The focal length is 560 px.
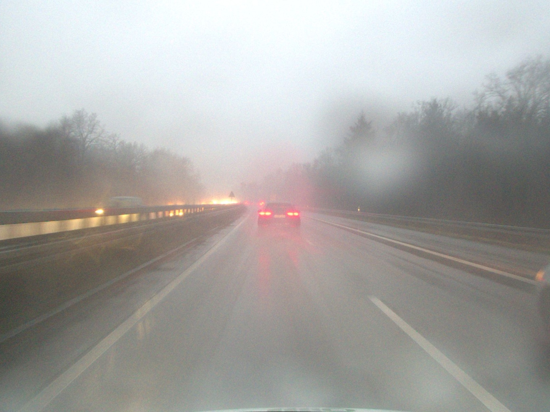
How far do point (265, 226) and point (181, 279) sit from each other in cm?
1167

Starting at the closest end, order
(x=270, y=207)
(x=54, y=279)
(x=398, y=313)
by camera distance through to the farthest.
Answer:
1. (x=398, y=313)
2. (x=54, y=279)
3. (x=270, y=207)

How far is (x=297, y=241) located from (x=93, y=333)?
16.3 m

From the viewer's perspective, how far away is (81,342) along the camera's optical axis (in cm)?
615

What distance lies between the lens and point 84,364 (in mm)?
5390

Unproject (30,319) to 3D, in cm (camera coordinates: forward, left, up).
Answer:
(665, 290, -128)

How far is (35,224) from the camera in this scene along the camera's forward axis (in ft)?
30.6

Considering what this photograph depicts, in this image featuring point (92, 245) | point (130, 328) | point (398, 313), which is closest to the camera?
point (130, 328)

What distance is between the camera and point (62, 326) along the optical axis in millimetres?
7122

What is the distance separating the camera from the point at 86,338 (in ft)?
20.5

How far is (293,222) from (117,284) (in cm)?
1329

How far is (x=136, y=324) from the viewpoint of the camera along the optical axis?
7016 mm

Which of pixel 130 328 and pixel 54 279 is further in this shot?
pixel 54 279

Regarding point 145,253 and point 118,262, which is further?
point 145,253

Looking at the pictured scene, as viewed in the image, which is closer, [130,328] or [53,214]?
[130,328]

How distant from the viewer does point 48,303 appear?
7387mm

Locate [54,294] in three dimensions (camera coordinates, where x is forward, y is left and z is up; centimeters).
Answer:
(802, 317, -121)

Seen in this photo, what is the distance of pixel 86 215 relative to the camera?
1195cm

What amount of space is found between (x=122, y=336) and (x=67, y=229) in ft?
15.7

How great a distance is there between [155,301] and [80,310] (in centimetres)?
119

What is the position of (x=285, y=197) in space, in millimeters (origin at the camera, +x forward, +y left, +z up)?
(22691, -440, 341)

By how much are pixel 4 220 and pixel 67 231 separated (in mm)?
3005

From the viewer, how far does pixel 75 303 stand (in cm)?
776
